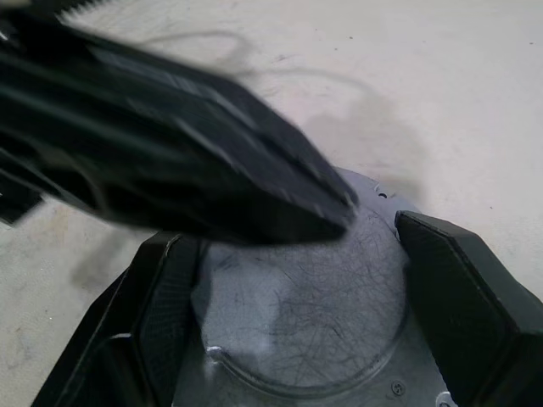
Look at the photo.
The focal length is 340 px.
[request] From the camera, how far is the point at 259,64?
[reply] 20.6 cm.
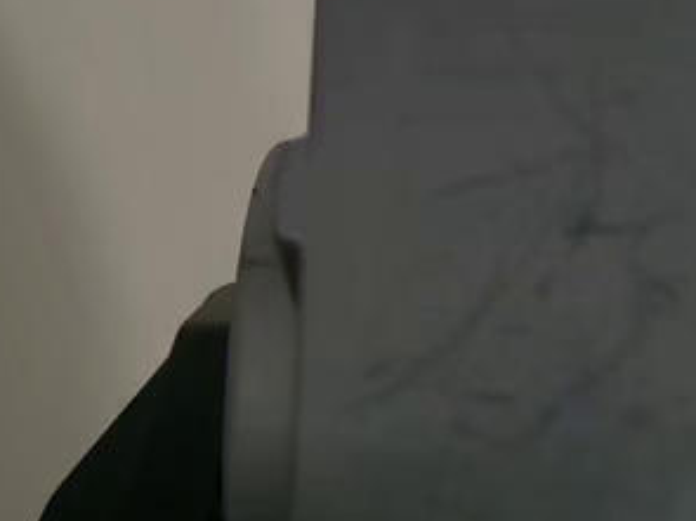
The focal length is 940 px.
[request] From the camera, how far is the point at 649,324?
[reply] 5.9 cm.
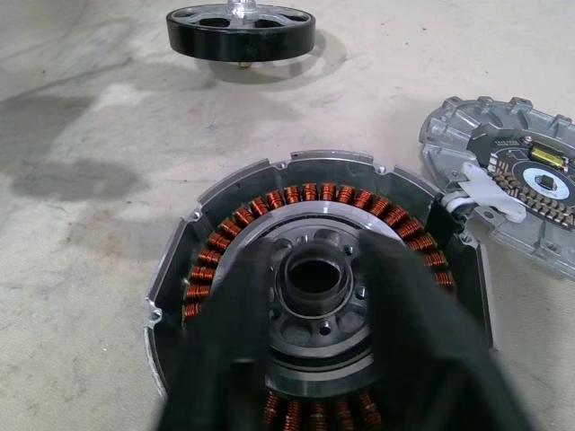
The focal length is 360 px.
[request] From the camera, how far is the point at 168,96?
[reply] 20.4 cm.
